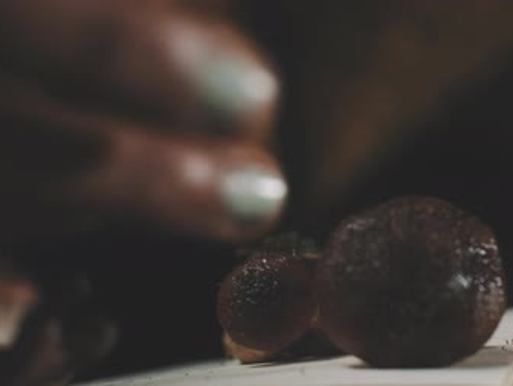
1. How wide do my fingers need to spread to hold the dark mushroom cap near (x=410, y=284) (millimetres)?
About 25 mm.
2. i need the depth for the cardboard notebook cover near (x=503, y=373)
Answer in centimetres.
About 15.9 cm.
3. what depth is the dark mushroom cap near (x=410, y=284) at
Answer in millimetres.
About 172 mm.
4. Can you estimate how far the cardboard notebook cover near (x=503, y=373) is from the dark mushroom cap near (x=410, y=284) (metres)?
About 0.019 m.
